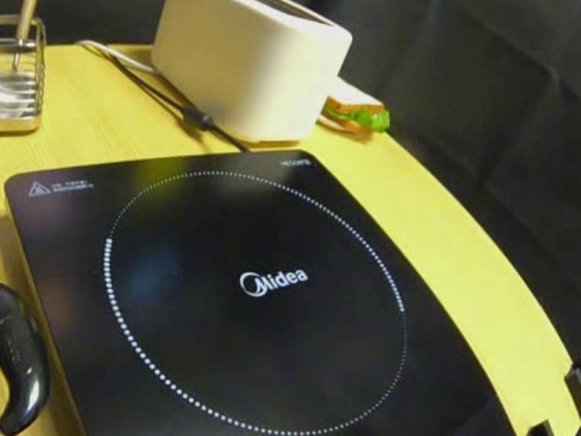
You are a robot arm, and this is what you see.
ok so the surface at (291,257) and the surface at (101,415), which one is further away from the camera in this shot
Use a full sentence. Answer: Of the surface at (291,257) and the surface at (101,415), the more remote from the camera is the surface at (291,257).
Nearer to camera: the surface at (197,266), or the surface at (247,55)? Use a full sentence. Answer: When the surface at (197,266) and the surface at (247,55) are compared by distance to the camera, the closer is the surface at (197,266).
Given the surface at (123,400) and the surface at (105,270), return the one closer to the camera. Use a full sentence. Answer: Between the surface at (123,400) and the surface at (105,270), the one more in the foreground is the surface at (123,400).
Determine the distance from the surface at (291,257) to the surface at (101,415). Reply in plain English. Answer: Straight-line distance, the surface at (291,257) to the surface at (101,415): 161 mm.
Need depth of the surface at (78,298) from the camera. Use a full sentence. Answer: The image puts the surface at (78,298) at a depth of 196 mm.
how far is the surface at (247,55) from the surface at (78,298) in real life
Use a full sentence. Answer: Taking depth into account, the surface at (78,298) and the surface at (247,55) are 314 mm apart.
